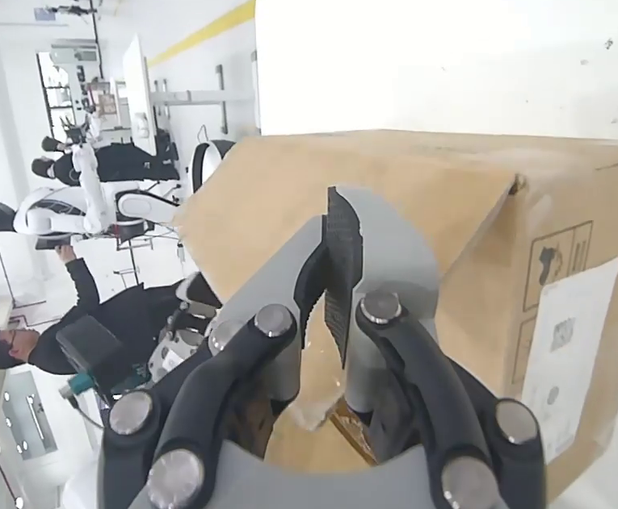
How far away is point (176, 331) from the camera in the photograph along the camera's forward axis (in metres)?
0.424

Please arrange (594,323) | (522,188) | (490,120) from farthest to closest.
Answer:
(490,120) > (594,323) > (522,188)

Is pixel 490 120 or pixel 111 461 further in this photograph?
pixel 490 120

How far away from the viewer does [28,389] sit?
5.949 meters

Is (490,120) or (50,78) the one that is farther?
(50,78)

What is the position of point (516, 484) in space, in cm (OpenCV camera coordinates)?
(3.4, 3.8, 6.3)

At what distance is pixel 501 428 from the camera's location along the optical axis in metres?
0.069

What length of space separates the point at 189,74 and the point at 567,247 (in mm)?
3713

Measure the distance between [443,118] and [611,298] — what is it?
8.62 inches

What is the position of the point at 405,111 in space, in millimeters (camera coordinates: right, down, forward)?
(98, -149, 389)

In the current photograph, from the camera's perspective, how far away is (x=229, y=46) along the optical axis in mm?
2379

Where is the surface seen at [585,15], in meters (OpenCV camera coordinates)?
(0.177, -0.153, 0.217)

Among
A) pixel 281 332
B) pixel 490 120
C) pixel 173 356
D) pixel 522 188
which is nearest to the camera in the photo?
pixel 281 332

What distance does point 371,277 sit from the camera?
0.309ft

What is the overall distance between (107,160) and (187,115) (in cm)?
85.3

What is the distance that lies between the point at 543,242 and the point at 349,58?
392 millimetres

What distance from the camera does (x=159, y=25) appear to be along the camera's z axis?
3.890 metres

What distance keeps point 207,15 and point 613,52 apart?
3.024m

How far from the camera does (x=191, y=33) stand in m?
3.009

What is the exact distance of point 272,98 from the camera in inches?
26.67

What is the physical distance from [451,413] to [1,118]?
820.4 cm

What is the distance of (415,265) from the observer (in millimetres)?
95

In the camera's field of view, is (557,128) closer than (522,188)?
No
